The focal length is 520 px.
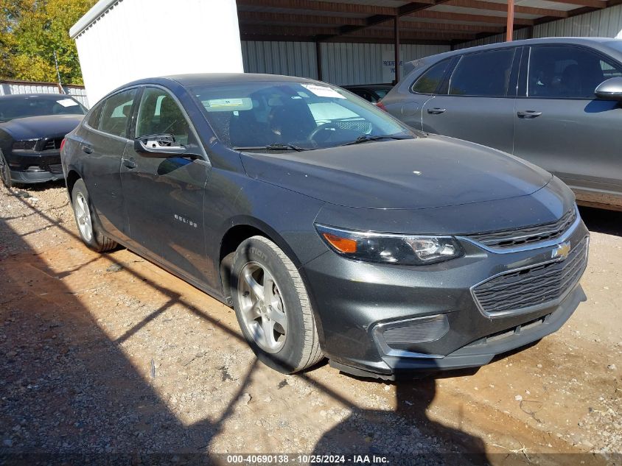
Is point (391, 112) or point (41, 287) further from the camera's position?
point (391, 112)

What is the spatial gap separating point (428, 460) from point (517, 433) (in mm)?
461

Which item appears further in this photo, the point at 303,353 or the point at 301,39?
the point at 301,39

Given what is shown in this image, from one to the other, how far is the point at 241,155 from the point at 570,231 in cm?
180

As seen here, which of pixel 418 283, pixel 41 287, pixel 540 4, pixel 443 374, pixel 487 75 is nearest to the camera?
pixel 418 283

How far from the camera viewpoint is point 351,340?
7.80 ft

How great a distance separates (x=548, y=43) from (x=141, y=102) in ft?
12.1

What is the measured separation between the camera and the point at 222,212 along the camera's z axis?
2950mm

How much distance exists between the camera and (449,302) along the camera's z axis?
7.38ft

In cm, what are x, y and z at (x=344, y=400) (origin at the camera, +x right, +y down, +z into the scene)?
(17, 85, 266)

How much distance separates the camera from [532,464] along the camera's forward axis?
2.16 meters

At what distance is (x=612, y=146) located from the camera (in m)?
4.31

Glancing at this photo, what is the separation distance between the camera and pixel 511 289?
2361 mm

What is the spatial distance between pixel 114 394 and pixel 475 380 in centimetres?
193

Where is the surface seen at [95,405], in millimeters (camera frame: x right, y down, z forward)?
(-1113, 890, 2700)

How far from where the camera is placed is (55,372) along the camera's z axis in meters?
3.05

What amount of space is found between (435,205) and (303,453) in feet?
4.14

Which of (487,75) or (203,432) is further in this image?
(487,75)

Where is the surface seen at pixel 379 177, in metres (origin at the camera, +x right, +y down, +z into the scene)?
(0.35, -0.29, 2.67)

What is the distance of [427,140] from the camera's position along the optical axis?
354cm

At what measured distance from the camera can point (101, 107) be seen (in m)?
4.77

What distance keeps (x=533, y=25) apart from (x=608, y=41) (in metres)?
17.8

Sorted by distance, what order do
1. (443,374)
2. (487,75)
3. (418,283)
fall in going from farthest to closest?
(487,75), (443,374), (418,283)
